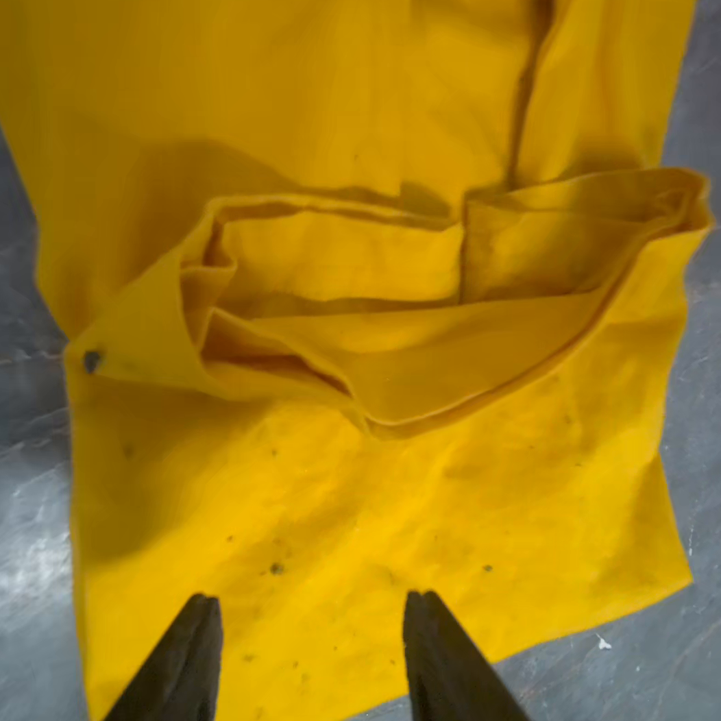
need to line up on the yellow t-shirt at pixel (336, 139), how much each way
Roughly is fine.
Right 1 centimeter, up 8 centimeters
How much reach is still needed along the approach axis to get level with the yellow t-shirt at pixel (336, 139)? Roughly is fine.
Approx. 6 centimeters
